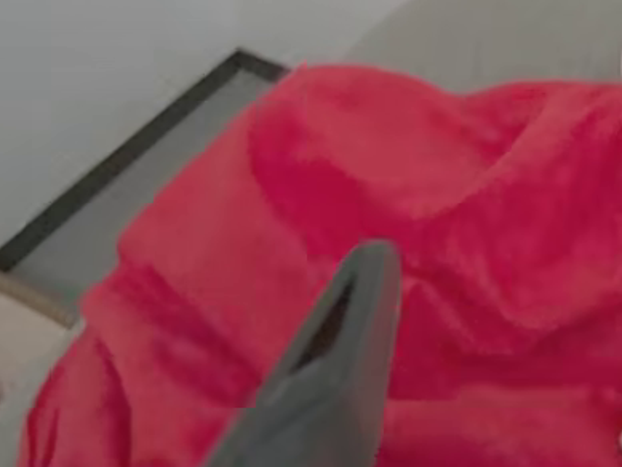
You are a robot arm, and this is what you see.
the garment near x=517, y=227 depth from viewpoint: 9.2 in
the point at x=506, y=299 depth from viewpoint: 8.9 in
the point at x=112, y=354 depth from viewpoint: 10.1 in
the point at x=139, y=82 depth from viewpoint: 33.6 in
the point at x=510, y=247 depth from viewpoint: 9.1 in
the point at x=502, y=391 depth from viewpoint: 8.1 in
